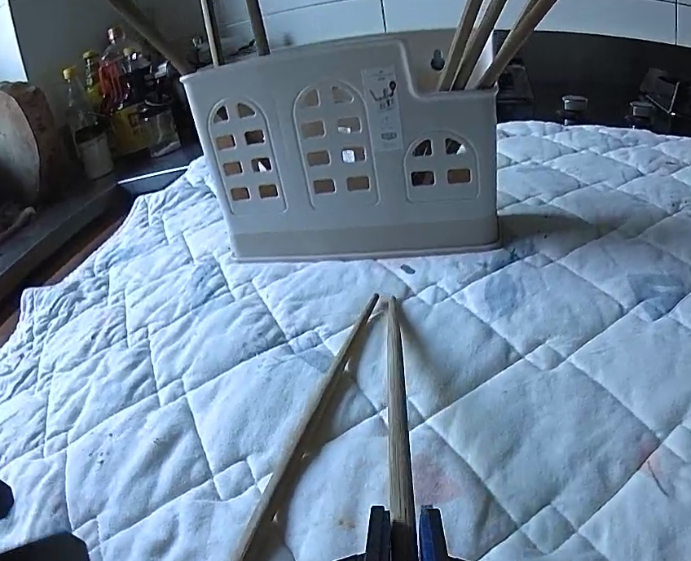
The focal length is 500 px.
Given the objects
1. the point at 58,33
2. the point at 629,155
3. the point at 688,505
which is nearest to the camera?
the point at 688,505

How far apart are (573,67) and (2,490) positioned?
45.80 inches

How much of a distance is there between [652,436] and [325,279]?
0.208 meters

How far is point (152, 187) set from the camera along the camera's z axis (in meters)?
0.828

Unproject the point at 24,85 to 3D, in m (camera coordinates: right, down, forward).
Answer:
(-0.599, -0.403, 0.754)

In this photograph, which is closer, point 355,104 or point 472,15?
point 472,15

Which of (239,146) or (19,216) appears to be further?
(19,216)

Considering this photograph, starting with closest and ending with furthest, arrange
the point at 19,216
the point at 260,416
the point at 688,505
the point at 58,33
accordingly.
the point at 688,505 < the point at 260,416 < the point at 19,216 < the point at 58,33

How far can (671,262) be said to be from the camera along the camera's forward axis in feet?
0.915

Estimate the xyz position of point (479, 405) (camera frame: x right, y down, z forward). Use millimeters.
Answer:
(57, 52, 204)

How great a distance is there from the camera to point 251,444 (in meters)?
0.209

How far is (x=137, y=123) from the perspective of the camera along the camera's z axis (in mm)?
907

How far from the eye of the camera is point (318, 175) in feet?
1.031

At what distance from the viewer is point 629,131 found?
1.751 feet

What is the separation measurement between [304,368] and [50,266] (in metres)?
0.641

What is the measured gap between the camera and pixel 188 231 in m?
0.456

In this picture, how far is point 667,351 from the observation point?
0.211m

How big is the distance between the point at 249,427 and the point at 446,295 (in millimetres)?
134

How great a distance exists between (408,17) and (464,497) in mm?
1125

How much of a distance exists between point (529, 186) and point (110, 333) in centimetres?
34.7

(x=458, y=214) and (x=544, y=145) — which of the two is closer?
(x=458, y=214)

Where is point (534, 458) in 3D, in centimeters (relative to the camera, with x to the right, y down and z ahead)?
(7.3, 6.7, 17.4)

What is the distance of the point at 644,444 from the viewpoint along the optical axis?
168 millimetres
